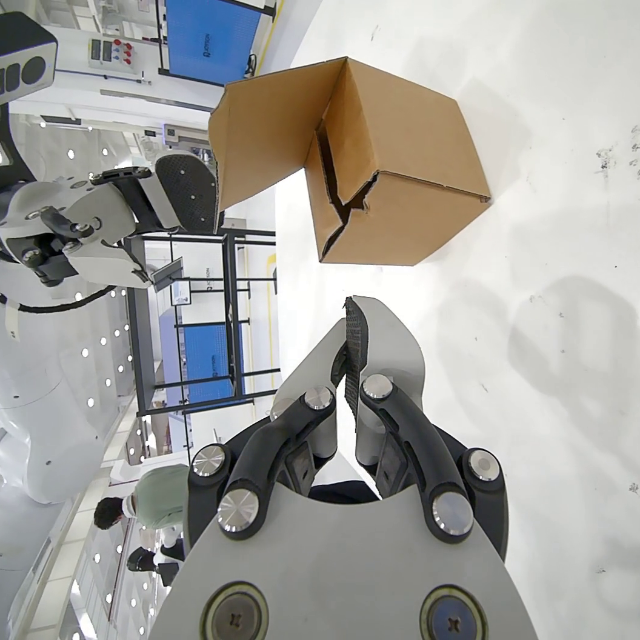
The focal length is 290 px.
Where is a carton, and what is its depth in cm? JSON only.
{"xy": [387, 188], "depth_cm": 14.0}
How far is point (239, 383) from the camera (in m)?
1.486
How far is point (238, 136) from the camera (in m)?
0.152
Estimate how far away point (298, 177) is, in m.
0.458
